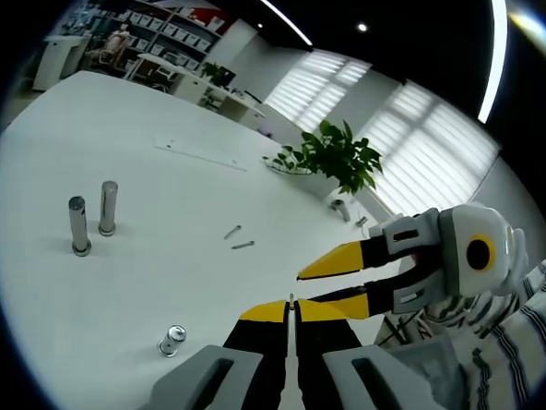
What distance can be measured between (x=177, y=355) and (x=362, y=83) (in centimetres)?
339.0

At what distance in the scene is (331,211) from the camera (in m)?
0.845

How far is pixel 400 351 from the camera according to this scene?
21.6cm

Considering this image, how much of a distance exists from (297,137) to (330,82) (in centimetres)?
119.0

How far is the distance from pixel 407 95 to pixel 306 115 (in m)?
1.698

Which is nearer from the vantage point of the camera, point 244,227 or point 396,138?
point 244,227

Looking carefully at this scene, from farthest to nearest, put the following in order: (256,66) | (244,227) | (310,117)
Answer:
(256,66)
(310,117)
(244,227)

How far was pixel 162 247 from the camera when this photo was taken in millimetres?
214

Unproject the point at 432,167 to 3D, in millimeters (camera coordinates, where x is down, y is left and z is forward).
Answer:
(-487, -1899, 1747)

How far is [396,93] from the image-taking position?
205.2 cm

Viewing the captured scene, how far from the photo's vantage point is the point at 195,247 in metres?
0.253

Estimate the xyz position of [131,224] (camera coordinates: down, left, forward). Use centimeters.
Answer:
(2.3, 18.5, 20.3)

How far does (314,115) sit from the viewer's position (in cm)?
295.0

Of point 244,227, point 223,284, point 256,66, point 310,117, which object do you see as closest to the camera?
point 223,284

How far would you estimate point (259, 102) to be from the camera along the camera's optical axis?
3.464m

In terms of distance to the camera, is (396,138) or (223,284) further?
(396,138)

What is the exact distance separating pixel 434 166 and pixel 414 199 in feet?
1.687

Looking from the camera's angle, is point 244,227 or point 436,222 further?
point 244,227

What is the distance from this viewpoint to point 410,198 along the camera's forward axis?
1.909 metres

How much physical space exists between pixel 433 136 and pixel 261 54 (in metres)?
4.551

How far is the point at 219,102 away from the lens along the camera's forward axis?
387.3 cm

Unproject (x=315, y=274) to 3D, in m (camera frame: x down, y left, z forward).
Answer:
(0.047, -0.029, 0.124)

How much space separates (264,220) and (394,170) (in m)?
2.283
